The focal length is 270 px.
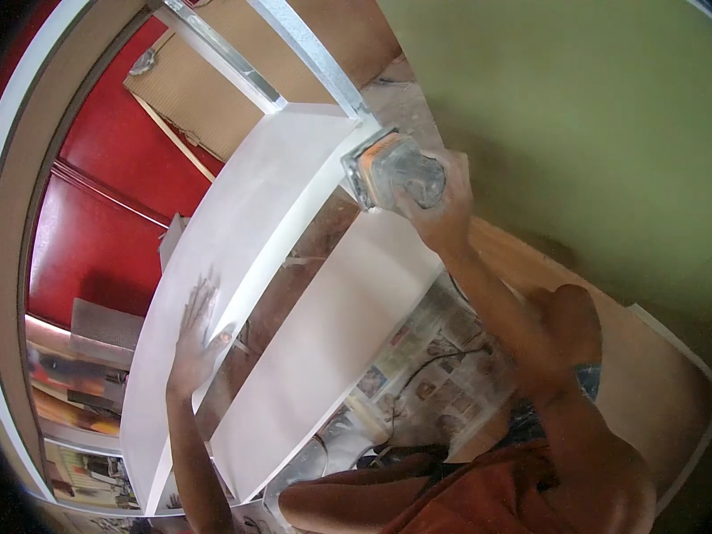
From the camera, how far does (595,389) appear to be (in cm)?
34.2

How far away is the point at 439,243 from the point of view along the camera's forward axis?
1.100ft

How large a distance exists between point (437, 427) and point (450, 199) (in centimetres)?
70.1

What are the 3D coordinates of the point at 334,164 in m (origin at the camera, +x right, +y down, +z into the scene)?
(-0.030, -0.139, 0.351)

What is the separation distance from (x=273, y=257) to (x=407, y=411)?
0.666 metres

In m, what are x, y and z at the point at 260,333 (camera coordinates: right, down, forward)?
(-0.489, 0.339, 1.314)

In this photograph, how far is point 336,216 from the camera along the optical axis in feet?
4.292

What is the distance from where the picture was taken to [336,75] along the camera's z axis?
0.280 metres

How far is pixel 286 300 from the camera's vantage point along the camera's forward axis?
4.177ft

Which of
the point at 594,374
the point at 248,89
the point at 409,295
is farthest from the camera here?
the point at 409,295

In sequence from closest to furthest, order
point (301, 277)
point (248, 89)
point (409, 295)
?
point (248, 89) → point (409, 295) → point (301, 277)

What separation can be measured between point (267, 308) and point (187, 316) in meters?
0.927

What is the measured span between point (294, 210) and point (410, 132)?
1.170 m

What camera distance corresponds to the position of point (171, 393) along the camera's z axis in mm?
301

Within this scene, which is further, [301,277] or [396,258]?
[301,277]

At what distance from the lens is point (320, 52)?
0.249m

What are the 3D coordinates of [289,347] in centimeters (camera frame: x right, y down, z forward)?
(-23.0, 27.4, 88.6)

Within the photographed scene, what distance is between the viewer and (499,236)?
2.515ft

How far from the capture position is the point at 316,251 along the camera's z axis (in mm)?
1289

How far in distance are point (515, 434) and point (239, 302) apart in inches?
22.23

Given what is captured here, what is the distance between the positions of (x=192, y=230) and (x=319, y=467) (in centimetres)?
91.7

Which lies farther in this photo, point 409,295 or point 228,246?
point 409,295
